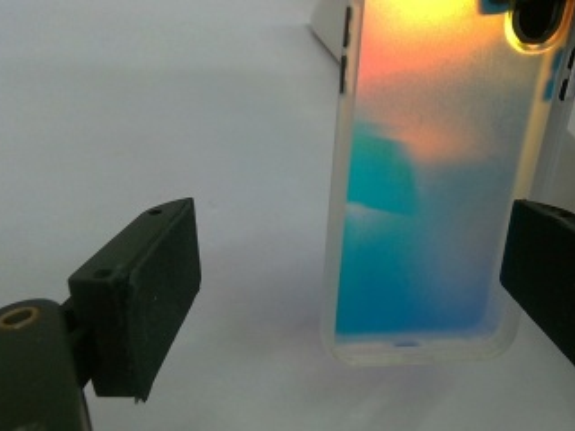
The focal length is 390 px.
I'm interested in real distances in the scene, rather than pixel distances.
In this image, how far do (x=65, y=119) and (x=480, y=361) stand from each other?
252 mm

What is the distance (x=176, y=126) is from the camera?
213 mm

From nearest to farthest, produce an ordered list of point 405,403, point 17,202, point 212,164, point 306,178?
1. point 17,202
2. point 405,403
3. point 212,164
4. point 306,178

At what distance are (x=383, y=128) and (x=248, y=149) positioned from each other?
115 mm

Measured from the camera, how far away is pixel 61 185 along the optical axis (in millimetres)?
165

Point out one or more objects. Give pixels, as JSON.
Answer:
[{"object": "blue-to-orange gradient", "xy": [428, 189]}]

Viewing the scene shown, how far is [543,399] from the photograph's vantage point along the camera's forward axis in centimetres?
22.5

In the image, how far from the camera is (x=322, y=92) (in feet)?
0.991

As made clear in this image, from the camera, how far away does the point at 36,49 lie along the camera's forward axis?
0.654 ft

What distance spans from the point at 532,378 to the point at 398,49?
223mm

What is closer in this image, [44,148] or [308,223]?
[44,148]

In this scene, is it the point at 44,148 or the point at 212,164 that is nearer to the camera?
the point at 44,148

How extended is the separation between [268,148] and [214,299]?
105mm

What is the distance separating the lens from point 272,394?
15.6cm

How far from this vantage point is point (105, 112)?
19.7 centimetres

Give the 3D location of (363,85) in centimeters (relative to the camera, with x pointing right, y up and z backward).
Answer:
(2.4, 4.1, -12.2)

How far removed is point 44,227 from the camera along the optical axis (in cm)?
15.2

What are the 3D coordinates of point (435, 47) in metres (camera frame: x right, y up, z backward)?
(0.047, 0.053, -0.120)
